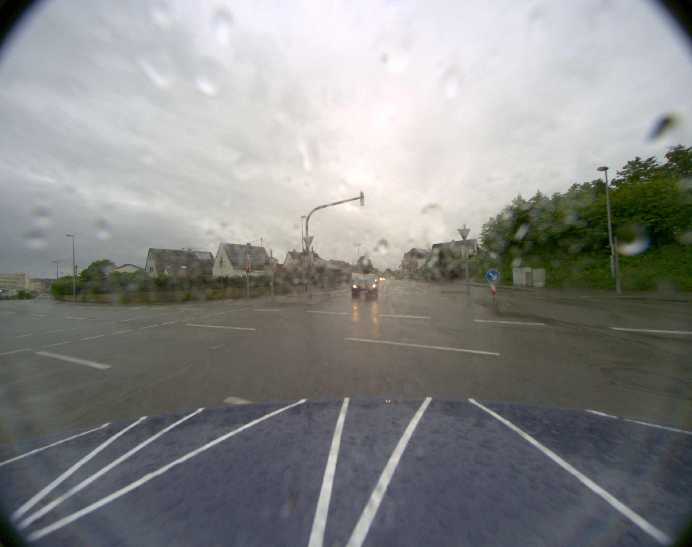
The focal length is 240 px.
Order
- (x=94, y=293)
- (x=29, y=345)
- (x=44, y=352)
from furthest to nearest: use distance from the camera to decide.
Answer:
1. (x=94, y=293)
2. (x=29, y=345)
3. (x=44, y=352)

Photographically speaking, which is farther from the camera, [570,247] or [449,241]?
[449,241]

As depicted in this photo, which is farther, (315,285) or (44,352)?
(315,285)

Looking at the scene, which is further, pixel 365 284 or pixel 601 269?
pixel 601 269

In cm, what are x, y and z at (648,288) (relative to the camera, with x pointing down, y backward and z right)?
(70, -1434, 1779)

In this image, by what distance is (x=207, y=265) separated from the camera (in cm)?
5907

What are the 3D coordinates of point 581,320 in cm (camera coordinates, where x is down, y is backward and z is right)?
(141, -768, 741)

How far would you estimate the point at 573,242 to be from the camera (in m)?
20.7

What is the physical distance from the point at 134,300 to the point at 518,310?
29.7m

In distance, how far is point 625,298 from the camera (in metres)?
11.9

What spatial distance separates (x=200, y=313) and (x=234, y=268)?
3336cm

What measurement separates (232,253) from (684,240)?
51391 mm

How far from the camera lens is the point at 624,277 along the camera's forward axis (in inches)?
612

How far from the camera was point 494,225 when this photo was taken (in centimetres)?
2912

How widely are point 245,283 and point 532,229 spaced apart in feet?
95.4

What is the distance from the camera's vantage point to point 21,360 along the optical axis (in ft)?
17.9

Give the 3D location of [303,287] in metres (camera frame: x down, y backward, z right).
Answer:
(1.20, -26.23, -4.78)

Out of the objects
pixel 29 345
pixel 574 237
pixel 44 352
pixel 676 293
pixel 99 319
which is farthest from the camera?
pixel 574 237

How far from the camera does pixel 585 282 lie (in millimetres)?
17133

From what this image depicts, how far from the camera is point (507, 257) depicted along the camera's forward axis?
90.2 ft

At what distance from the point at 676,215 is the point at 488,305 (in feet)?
49.8

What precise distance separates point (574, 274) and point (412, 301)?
563 inches

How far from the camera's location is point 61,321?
11884 mm
